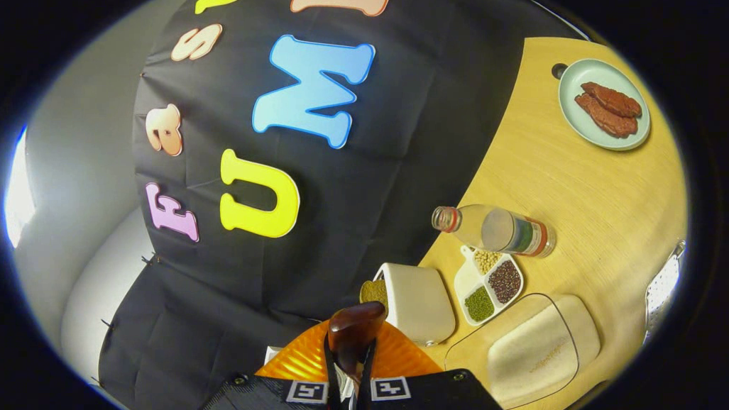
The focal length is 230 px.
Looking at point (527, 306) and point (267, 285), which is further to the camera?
point (267, 285)

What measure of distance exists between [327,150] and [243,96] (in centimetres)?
33.2

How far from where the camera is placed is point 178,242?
29.65 inches

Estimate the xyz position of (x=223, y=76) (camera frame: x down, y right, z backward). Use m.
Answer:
(-0.478, -0.429, -0.510)

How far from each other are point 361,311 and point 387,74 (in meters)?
0.59

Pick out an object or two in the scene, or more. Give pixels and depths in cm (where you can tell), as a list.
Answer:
- dark wooden spoon (352, 330): 9.1 cm
- wooden table (573, 182)

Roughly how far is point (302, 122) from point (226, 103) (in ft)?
0.92

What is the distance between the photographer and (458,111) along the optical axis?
0.52 metres

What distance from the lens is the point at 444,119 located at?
21.11 inches

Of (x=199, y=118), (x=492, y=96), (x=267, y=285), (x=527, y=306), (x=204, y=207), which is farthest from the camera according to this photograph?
(x=267, y=285)

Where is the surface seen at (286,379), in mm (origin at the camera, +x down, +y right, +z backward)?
(74, -28, -58)

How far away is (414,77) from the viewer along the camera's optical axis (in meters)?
0.49

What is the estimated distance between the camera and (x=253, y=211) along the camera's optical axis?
0.71 meters

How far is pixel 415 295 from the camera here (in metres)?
0.46

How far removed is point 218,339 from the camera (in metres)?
0.79

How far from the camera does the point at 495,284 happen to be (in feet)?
1.20

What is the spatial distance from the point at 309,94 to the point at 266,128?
0.17 meters

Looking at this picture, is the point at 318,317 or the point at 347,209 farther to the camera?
the point at 318,317
